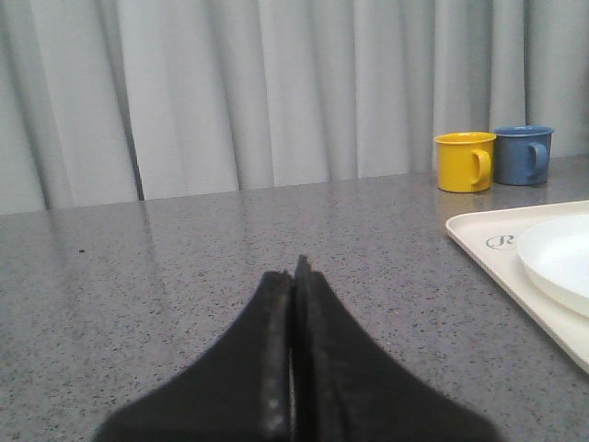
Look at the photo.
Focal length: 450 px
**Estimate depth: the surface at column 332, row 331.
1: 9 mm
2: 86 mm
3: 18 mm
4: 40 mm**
2

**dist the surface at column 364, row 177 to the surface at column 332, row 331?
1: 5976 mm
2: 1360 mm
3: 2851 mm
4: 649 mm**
4

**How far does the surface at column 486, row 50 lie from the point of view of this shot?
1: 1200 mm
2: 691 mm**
2

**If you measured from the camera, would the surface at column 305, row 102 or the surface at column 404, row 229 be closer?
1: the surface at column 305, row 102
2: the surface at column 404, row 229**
2

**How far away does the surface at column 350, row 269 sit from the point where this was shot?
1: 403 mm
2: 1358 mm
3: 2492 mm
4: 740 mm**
1

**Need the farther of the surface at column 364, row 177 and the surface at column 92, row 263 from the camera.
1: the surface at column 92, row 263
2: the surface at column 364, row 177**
2

